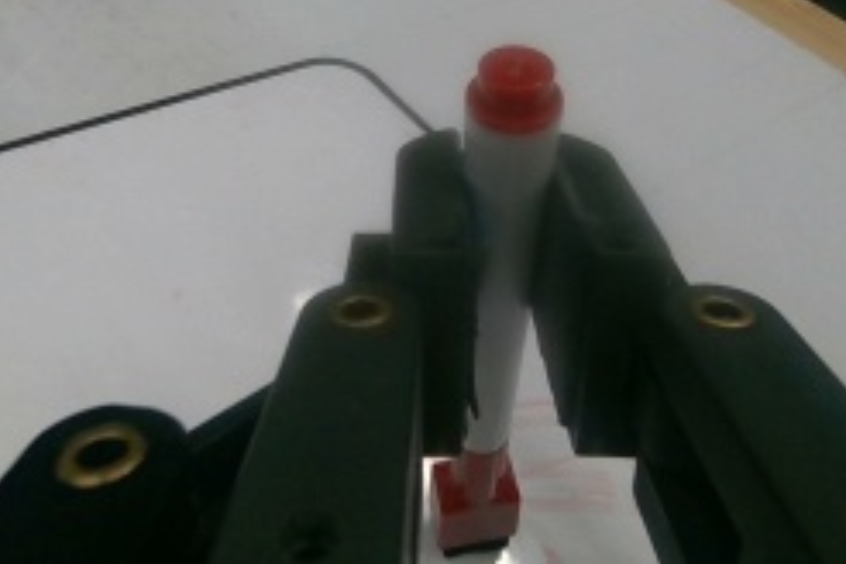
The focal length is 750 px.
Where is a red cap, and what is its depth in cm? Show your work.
Pixel: (514, 91)
Endpoints: (514, 46), (514, 132)
Size in the image = 132 - 46 = 86 px
Actual size: about 1.0 cm
Distance from the camera = focal length * actual size / size in the image = 750 * 1.0 / 86 = 8.7 cm
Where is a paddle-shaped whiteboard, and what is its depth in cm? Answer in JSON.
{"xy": [135, 263], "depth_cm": 19.9}
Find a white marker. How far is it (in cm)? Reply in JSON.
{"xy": [500, 280], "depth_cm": 9.7}
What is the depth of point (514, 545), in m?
0.162
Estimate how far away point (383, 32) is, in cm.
30.5
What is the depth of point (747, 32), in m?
0.364
